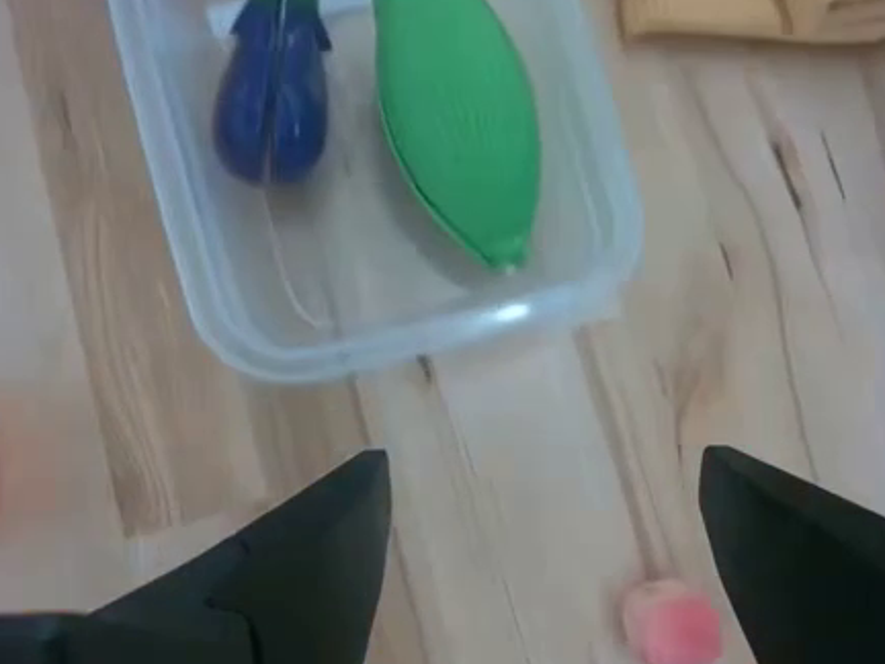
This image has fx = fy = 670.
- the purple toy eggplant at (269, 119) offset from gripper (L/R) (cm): 7.2 to the left
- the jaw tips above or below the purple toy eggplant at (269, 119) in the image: below
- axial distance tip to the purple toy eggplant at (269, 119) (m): 0.105
